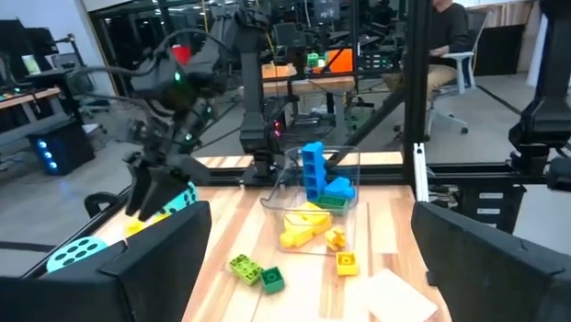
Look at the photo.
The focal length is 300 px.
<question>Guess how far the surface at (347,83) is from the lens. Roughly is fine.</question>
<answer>about 187 centimetres</answer>
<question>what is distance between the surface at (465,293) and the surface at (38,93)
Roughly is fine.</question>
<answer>about 458 centimetres</answer>
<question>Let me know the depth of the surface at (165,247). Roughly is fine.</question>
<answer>about 7 centimetres</answer>
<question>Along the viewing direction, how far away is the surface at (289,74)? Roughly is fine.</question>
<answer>about 205 centimetres</answer>
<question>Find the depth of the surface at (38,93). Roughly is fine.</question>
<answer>about 349 centimetres</answer>
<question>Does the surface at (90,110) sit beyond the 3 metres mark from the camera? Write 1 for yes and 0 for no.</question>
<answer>1</answer>
